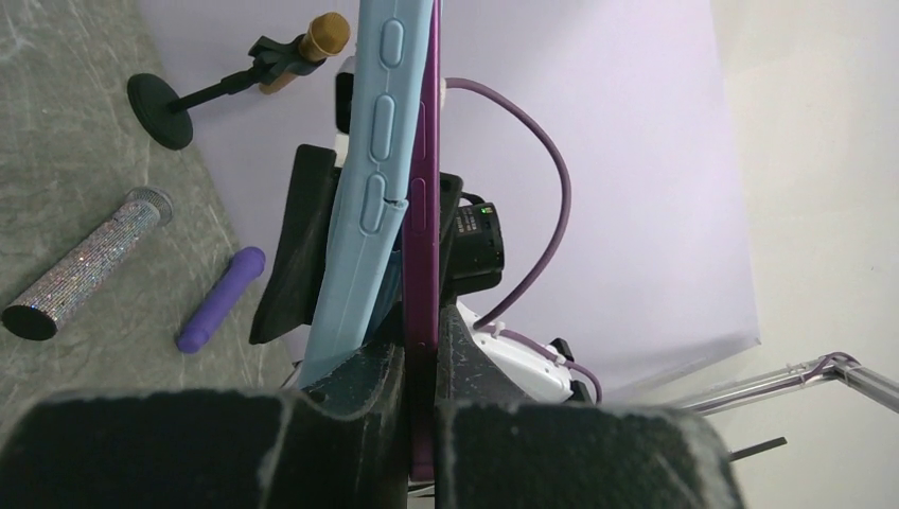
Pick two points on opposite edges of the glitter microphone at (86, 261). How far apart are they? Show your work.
Physical span ≈ 3.9 cm
Edges: (74, 248), (104, 280)
Apparent span = √((104 − 74)² + (280 − 248)²) = 44 px
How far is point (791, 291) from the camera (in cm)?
92.1
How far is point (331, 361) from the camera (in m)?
0.11
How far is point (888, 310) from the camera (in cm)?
94.8
